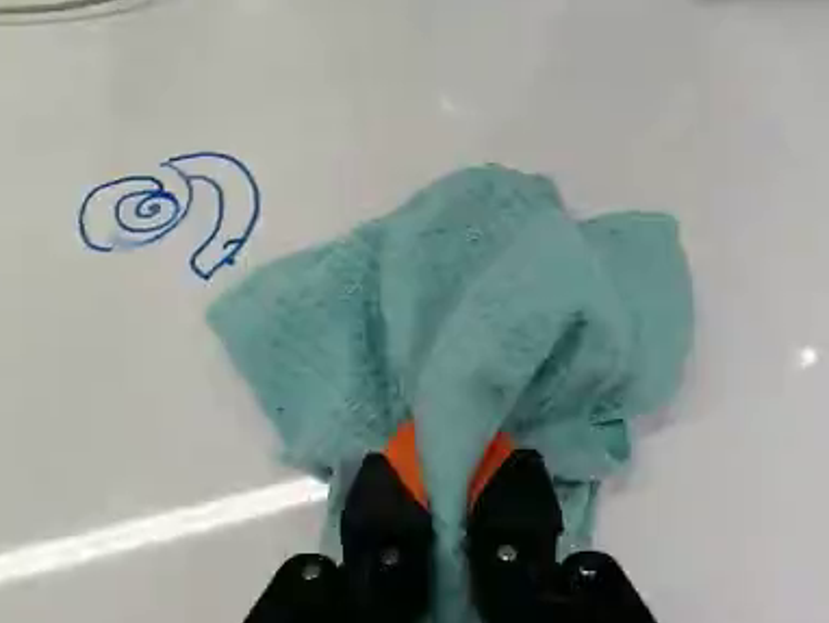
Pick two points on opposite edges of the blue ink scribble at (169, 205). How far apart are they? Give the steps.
True span ≈ 8.6 cm
Edge pixels: (95, 186), (255, 227)
Apparent span = √((255 - 95)² + (227 - 186)²) = 165 px
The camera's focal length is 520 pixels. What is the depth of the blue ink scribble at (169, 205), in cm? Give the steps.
Distance = focal length × true span / apparent span = 520 × 8.6 / 165 = 27.1 cm
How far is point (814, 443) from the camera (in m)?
0.22
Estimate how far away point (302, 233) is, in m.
0.25
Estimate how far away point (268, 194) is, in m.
0.26
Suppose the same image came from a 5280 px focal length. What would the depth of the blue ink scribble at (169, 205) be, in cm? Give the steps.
Distance = focal length × true span / apparent span = 5280 × 8.6 / 165 = 275.2 cm
